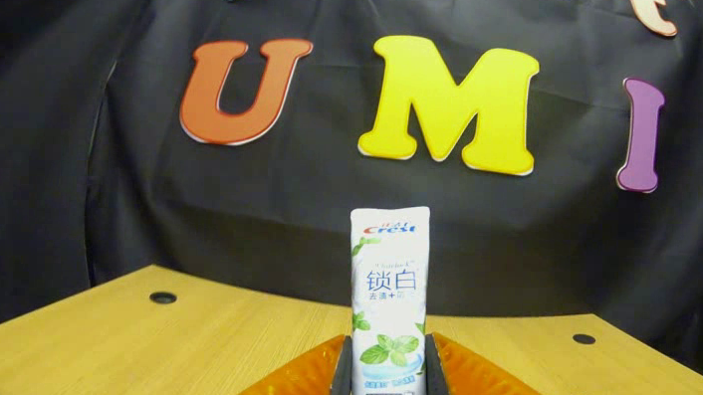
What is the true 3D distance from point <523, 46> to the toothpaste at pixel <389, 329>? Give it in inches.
Around 27.1 in.
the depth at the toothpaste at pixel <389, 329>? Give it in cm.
Estimated at 11.3 cm.
